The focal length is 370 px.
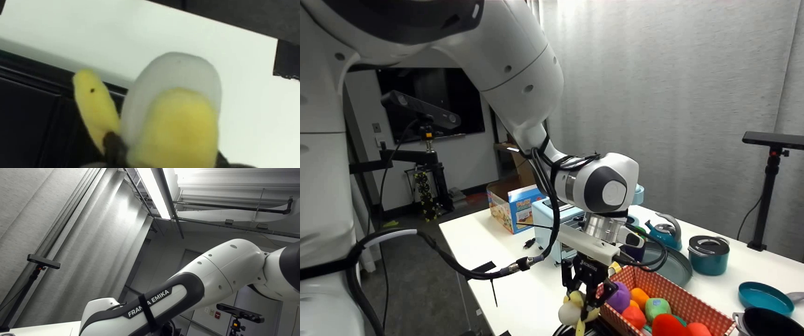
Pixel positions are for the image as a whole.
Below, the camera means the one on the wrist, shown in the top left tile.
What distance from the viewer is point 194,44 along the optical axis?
329mm

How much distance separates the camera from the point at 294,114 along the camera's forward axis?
34.2 centimetres

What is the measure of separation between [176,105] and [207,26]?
20.2 cm

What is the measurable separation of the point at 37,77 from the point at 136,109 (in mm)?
133

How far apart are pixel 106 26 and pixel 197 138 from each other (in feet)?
0.62

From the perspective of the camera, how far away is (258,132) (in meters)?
0.33

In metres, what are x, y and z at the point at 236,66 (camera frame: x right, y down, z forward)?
(0.073, -0.014, 0.336)

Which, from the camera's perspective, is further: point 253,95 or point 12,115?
point 253,95

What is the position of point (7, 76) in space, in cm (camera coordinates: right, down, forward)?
(-10.9, -0.6, 27.1)

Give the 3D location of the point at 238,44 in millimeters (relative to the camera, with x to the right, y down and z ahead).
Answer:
(75, -34, 339)

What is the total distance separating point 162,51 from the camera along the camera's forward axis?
0.32 m

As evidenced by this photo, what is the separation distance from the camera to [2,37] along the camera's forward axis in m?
0.29

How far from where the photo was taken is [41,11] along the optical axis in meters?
0.30

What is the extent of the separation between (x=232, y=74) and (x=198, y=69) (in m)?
0.18

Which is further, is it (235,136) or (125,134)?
(235,136)

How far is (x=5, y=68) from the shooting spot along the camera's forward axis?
259 millimetres

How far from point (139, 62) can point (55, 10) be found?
3.26 inches

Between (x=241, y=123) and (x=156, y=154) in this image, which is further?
(x=241, y=123)

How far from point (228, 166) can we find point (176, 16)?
0.21 metres

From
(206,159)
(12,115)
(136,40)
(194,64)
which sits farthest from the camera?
(136,40)

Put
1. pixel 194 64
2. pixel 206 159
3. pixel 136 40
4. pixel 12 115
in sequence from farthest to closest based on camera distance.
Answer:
pixel 136 40 → pixel 12 115 → pixel 194 64 → pixel 206 159

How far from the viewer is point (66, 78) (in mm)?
268

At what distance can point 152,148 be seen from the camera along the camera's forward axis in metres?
0.14
